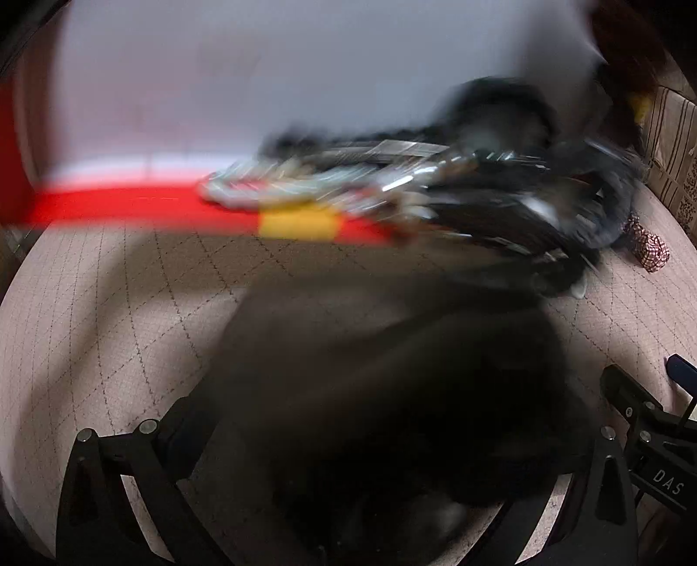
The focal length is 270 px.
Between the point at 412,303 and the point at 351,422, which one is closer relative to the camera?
the point at 351,422

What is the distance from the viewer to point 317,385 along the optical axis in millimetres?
110

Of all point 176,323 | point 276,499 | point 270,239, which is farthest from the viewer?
point 270,239

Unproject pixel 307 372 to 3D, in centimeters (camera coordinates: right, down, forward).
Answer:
(-1.7, 3.6, 11.4)

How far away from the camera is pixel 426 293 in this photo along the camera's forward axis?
5.40 inches

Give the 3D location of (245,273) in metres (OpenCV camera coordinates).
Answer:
(-0.060, -0.011, 0.151)

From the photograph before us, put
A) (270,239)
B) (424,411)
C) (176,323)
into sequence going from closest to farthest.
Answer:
1. (424,411)
2. (176,323)
3. (270,239)

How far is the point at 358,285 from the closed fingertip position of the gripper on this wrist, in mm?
40

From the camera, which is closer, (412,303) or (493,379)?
(493,379)

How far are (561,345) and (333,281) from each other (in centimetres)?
13.5

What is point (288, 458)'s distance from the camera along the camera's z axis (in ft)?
0.30

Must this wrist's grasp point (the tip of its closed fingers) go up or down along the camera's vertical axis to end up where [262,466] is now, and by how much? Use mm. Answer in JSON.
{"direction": "down", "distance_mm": 36}

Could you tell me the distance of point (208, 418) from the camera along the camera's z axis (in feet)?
0.28

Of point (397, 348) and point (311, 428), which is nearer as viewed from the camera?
point (311, 428)

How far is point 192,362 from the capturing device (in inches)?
4.49

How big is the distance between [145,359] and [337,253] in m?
0.13

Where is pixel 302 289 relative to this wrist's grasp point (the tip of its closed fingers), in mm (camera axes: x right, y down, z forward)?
(-23, -36, 11)

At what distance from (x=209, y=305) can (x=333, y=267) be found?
0.07m

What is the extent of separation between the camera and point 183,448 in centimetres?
6.1

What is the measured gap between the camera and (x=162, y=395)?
0.10 metres

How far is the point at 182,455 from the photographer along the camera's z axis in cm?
6.0

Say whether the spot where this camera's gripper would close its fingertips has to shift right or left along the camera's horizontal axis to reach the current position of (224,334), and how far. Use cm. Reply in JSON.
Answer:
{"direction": "left", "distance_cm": 6.2}

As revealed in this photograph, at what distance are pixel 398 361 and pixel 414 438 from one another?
0.117 feet

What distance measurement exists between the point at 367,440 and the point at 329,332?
2.07 inches

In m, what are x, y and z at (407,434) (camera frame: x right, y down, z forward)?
(0.024, 0.058, 0.095)

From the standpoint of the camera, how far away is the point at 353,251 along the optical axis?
0.16m

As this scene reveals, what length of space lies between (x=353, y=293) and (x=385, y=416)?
0.212ft
